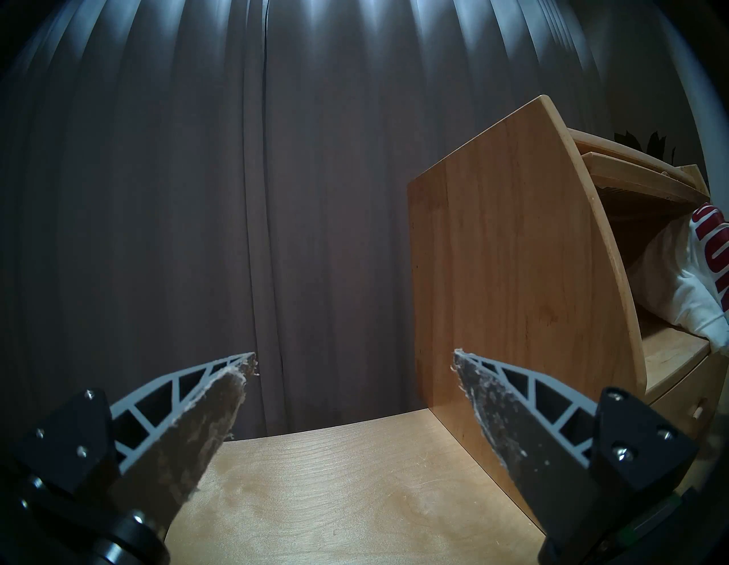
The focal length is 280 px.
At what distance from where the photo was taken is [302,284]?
0.96 meters

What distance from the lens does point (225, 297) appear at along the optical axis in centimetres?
88.6

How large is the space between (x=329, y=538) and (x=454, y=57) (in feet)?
5.02

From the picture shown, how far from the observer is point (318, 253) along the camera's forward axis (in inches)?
38.13

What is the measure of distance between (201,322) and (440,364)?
0.79 meters

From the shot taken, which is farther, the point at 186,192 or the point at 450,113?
the point at 450,113

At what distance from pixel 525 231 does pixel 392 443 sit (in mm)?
320

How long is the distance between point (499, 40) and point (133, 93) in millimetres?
1588

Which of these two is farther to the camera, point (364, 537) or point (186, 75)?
point (186, 75)

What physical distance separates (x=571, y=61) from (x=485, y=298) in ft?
5.99

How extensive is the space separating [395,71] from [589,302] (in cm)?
118.9

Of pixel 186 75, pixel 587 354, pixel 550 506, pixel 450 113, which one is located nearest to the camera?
pixel 550 506

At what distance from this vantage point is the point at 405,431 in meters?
0.40

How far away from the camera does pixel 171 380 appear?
7.3 cm

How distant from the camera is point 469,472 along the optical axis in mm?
303

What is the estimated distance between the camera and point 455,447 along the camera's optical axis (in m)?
0.35

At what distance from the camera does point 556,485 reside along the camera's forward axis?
0.05 metres

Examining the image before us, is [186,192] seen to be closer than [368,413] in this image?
Yes

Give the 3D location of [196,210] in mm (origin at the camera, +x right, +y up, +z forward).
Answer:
(-528, 227, 849)

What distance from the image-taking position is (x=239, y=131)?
0.85 meters

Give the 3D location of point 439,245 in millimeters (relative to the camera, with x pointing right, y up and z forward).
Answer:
(111, 50, 383)

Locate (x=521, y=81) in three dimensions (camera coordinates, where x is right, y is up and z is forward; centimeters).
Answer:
(76.4, 94.5, 112.8)

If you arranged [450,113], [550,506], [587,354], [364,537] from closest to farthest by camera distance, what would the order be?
[550,506] → [587,354] → [364,537] → [450,113]
